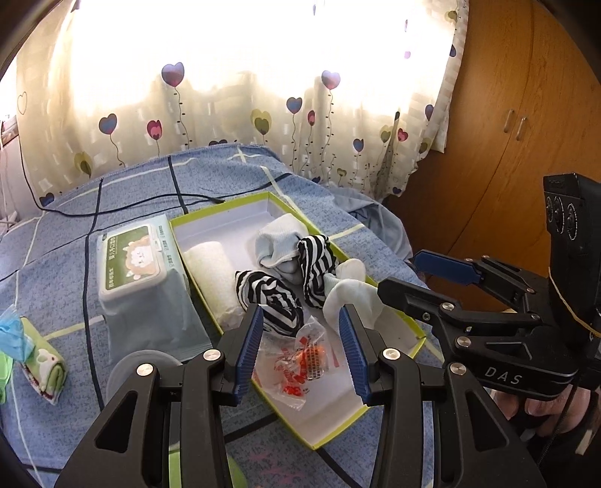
* **distance from camera to the point at <177, 252> (metres):** 0.199
* **the point at <323, 194> depth (from camera) (metres):** 0.408
* **farthest of the point at <210, 102> and the point at <325, 395>:** point at <210, 102>
* **foreground pick, the point at <198, 357> vs the point at <464, 112>:** point at <198, 357>
* **lens-to-point at <482, 317> distance (metres):** 0.087
